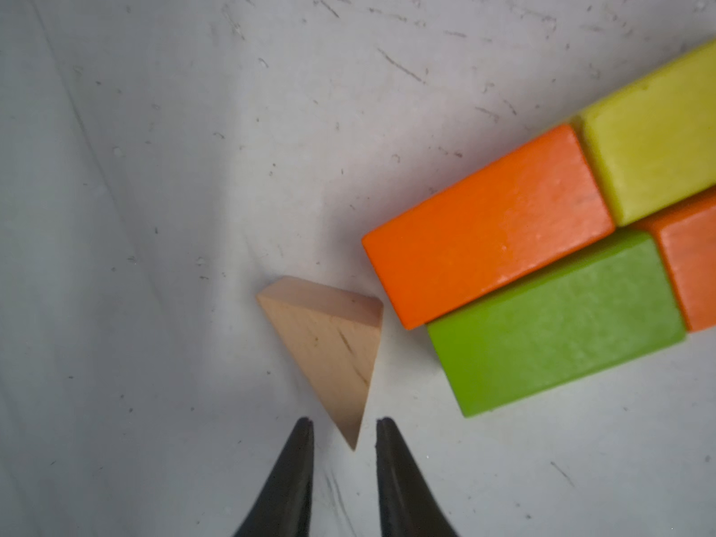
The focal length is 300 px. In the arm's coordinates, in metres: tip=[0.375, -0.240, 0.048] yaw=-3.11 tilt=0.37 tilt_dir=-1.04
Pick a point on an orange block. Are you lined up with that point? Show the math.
Orange block: pixel (523, 211)
Where the gripper would land: (349, 431)
Error right in the picture ≈ 0.047 m
Error up in the picture ≈ 0.065 m
Picture right, in the arm's axes = (cos(yaw), sin(yaw)) = (cos(-3.11), sin(-3.11)) = (-1.000, -0.032)
Picture up, in the arm's axes = (-sin(yaw), cos(yaw)) = (0.032, -1.000)
Move = error right × picture right + error up × picture up = 0.047 × (-1.000, -0.032) + 0.065 × (0.032, -1.000) = (-0.045, -0.067) m
New position = tip + move = (0.375, -0.240) + (-0.045, -0.067) = (0.330, -0.307) m
Length of the move = √((-0.045)² + (-0.067)²) = 0.081 m
Lined up (within 0.02 m)? 0.081 ≥ 0.02, so no
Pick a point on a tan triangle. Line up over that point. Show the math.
Tan triangle: pixel (326, 321)
Where the gripper would land: (349, 431)
Error right in the picture ≈ -0.006 m
Error up in the picture ≈ 0.034 m
Picture right, in the arm's axes = (cos(yaw), sin(yaw)) = (cos(-3.11), sin(-3.11)) = (-1.000, -0.032)
Picture up, in the arm's axes = (-sin(yaw), cos(yaw)) = (0.032, -1.000)
Move = error right × picture right + error up × picture up = -0.006 × (-1.000, -0.032) + 0.034 × (0.032, -1.000) = (0.007, -0.034) m
New position = tip + move = (0.375, -0.240) + (0.007, -0.034) = (0.382, -0.274) m
Length of the move = √(0.007² + (-0.034)²) = 0.035 m
Lined up before moving (within 0.02 m)? 0.035 ≥ 0.02, so no
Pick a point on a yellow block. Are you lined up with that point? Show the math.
Yellow block: pixel (691, 125)
Where the gripper would land: (349, 431)
Error right in the picture ≈ 0.083 m
Error up in the picture ≈ 0.082 m
Picture right, in the arm's axes = (cos(yaw), sin(yaw)) = (cos(-3.11), sin(-3.11)) = (-1.000, -0.032)
Picture up, in the arm's axes = (-sin(yaw), cos(yaw)) = (0.032, -1.000)
Move = error right × picture right + error up × picture up = 0.083 × (-1.000, -0.032) + 0.082 × (0.032, -1.000) = (-0.080, -0.085) m
New position = tip + move = (0.375, -0.240) + (-0.080, -0.085) = (0.295, -0.325) m
Length of the move = √((-0.080)² + (-0.085)²) = 0.117 m
Lined up (within 0.02 m)? 0.117 ≥ 0.02, so no
